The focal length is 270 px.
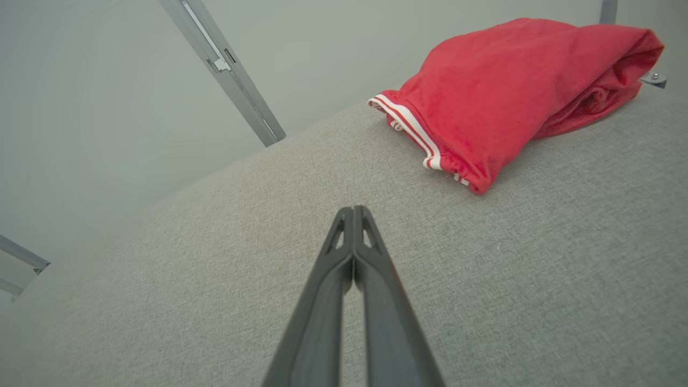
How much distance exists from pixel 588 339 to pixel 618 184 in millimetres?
116

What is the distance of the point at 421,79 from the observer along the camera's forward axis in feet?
0.896

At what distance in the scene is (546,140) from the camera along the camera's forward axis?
0.227 metres

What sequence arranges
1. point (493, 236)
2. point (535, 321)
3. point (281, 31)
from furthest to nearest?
point (281, 31) > point (493, 236) > point (535, 321)

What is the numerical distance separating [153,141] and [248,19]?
39.4cm

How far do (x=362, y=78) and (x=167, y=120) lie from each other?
1.647 feet

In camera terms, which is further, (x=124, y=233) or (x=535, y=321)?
(x=124, y=233)

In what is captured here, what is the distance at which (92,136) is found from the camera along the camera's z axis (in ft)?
2.098

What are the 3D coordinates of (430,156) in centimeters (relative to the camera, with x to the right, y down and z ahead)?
(8.1, -3.3, 24.1)

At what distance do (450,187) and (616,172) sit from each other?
0.117 meters

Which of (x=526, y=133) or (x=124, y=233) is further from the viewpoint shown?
(x=124, y=233)

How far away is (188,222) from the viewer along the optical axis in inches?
14.21

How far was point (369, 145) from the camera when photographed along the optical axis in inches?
12.36

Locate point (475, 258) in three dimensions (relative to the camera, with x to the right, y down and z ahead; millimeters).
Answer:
(92, 45, 181)

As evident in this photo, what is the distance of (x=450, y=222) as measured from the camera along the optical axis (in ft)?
0.675

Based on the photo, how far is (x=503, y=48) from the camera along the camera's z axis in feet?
0.752

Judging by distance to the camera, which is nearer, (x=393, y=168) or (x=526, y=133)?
(x=526, y=133)

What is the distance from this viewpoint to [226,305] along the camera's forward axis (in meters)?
0.238

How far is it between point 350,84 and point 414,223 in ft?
1.847

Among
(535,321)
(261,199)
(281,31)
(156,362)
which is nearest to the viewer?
(535,321)

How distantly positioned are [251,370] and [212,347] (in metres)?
0.047

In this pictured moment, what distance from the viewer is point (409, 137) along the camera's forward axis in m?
0.296

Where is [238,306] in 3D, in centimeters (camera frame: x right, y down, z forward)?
(-9.2, 10.0, 23.2)
